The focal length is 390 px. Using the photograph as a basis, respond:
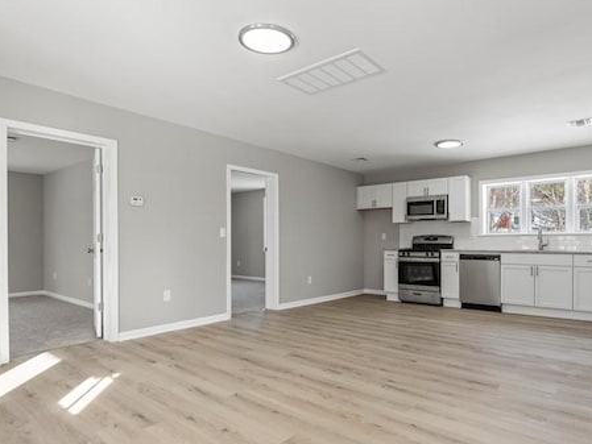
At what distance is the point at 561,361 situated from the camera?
3.02 meters

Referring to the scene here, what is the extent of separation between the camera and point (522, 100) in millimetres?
3607

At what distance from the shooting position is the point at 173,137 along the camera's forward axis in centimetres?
470

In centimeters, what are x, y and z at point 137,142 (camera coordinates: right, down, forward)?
(-168, -84, 441)

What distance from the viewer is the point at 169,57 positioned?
305 centimetres

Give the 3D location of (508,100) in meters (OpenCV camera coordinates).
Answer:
(2.05, -1.17, 3.62)

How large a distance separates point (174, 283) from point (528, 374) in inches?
145

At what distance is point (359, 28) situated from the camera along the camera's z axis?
2.54 metres

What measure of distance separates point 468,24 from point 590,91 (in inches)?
72.7

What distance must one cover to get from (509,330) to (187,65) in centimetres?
421

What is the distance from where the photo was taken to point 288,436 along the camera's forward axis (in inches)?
77.6

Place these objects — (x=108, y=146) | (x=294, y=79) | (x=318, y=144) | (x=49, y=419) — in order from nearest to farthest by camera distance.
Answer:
(x=49, y=419)
(x=294, y=79)
(x=108, y=146)
(x=318, y=144)

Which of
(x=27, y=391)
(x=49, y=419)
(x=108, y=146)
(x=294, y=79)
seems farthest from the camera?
(x=108, y=146)

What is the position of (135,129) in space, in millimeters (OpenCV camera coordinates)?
(-1695, -976, 4391)

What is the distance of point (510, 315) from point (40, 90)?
591 cm

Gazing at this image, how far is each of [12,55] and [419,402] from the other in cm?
378

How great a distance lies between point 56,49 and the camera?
9.85 feet

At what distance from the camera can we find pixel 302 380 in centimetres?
279

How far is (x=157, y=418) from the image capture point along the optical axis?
7.40 feet

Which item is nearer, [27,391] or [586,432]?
[586,432]

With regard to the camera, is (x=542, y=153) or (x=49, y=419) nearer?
(x=49, y=419)

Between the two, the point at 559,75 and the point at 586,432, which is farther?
the point at 559,75

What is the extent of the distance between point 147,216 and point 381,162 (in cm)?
395
